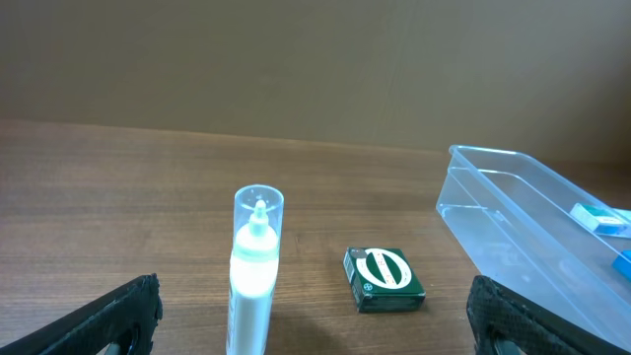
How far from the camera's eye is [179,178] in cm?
44.8

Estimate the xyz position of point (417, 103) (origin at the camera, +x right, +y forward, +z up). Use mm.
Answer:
(201, 634, 150)

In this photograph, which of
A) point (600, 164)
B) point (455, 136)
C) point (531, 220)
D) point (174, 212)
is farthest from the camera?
point (600, 164)

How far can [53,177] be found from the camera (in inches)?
15.96

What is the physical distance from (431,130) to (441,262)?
1.204 feet

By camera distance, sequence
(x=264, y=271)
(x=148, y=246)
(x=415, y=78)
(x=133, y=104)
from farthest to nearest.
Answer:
(x=415, y=78) → (x=133, y=104) → (x=148, y=246) → (x=264, y=271)

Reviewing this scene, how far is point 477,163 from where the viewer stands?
1.509 ft

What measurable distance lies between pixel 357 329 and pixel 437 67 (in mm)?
507

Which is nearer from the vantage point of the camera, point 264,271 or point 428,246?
point 264,271

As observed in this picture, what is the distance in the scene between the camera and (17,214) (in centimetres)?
33.9

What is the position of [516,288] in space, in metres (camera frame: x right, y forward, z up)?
(0.200, 0.317, -0.110)

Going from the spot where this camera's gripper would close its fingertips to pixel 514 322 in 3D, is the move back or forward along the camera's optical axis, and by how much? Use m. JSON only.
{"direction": "back", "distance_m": 0.022}

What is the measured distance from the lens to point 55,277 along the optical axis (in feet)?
0.921

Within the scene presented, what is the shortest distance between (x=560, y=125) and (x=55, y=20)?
0.983 meters

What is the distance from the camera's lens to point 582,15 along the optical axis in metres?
0.594

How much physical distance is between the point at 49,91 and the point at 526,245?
702mm

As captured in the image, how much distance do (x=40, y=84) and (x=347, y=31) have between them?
1.663ft

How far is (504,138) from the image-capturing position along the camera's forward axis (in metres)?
0.715

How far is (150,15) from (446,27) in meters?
0.492

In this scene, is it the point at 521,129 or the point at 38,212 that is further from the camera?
the point at 521,129

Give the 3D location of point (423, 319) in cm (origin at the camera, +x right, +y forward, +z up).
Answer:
(10.3, 30.7, -13.6)

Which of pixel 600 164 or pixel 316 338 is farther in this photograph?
pixel 600 164

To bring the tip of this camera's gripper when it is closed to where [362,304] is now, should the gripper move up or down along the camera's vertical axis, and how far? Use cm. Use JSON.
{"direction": "down", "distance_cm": 8.3}

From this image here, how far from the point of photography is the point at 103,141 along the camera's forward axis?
0.504 meters

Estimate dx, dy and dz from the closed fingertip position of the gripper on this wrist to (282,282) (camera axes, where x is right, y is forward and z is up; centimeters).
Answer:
(-3.3, 22.3, -7.0)

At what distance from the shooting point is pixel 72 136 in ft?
1.652

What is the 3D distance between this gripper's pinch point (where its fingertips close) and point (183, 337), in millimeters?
211
